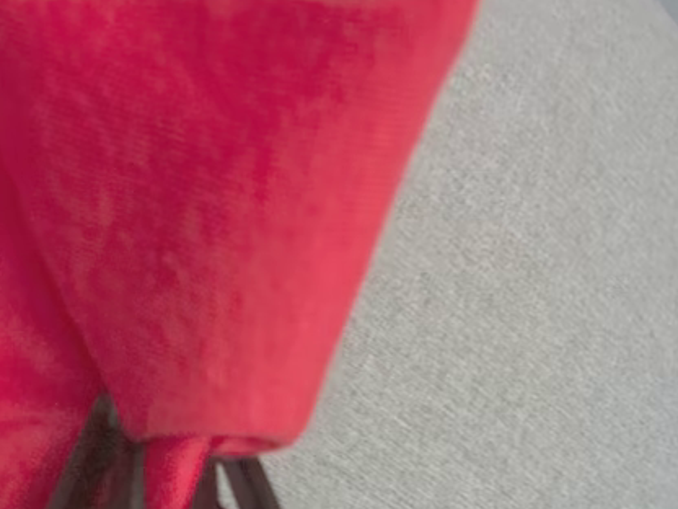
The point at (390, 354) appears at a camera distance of 23.9 cm.
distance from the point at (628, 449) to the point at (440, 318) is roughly 10.3 cm
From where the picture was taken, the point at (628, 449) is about 31.3 cm away.
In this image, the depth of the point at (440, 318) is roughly 25.6 cm.
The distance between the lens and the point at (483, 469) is 25.7 cm.
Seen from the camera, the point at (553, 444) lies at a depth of 28.2 cm.
